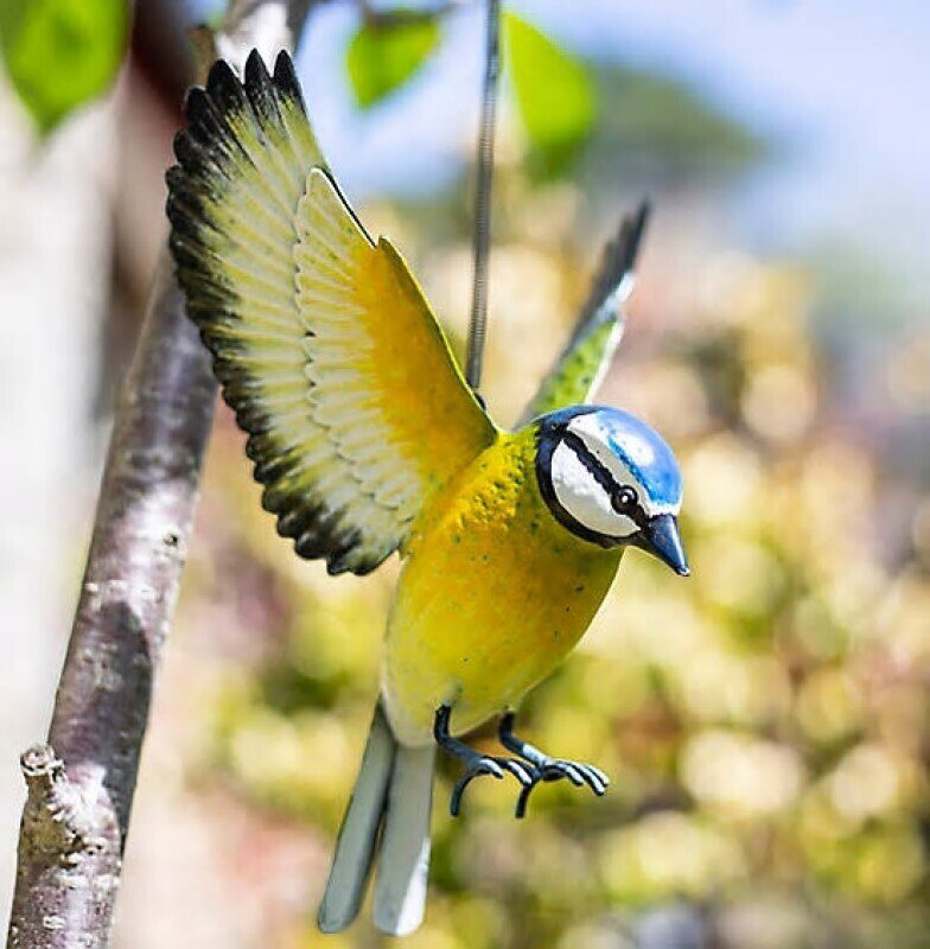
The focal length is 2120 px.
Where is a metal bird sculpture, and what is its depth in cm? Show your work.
Position in the image: (405, 462)
Edges: (250, 58), (523, 806)
Span in pixels = sqrt((523 - 250)**2 + (806 - 58)**2) = 796 px
True span ~ 18.7 cm
Depth = focal length * true span / span in pixels = 2120 * 18.7 / 796 = 49.8 cm
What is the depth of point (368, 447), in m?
0.51
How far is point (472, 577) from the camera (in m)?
0.49
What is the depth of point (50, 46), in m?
0.67
